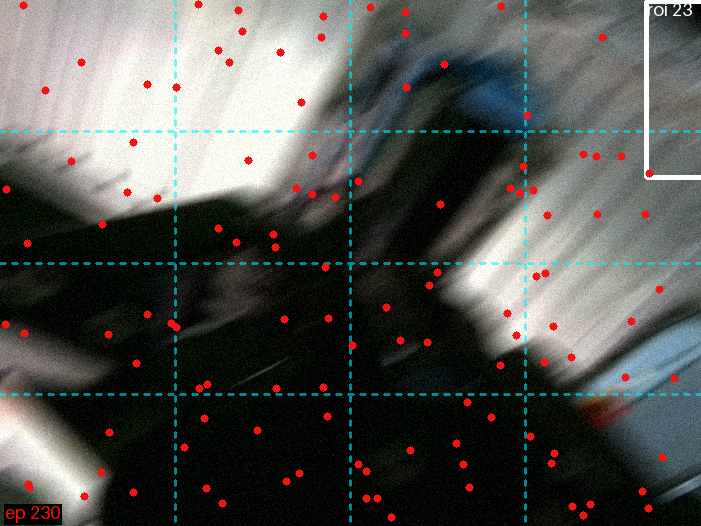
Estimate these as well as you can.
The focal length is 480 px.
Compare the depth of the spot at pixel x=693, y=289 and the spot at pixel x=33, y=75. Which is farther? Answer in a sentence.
Of the spot at pixel x=693, y=289 and the spot at pixel x=33, y=75, the one sitting further away is the spot at pixel x=693, y=289.
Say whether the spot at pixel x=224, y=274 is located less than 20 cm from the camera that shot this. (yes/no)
yes
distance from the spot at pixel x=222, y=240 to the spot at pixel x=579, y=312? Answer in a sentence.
distance from the spot at pixel x=222, y=240 to the spot at pixel x=579, y=312 is roughly 52.1 cm
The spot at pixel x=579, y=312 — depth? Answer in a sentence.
The camera sees the spot at pixel x=579, y=312 at a depth of 53.3 cm.
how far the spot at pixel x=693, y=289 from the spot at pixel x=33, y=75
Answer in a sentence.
Measured point to point, the spot at pixel x=693, y=289 and the spot at pixel x=33, y=75 are 69.0 cm apart.
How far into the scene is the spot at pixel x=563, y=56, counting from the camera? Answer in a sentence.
Judging by eye, the spot at pixel x=563, y=56 is 40.9 cm from the camera.
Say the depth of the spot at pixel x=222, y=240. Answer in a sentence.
Measured from the camera, the spot at pixel x=222, y=240 is 9.8 cm away.
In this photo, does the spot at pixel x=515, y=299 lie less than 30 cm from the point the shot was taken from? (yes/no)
no
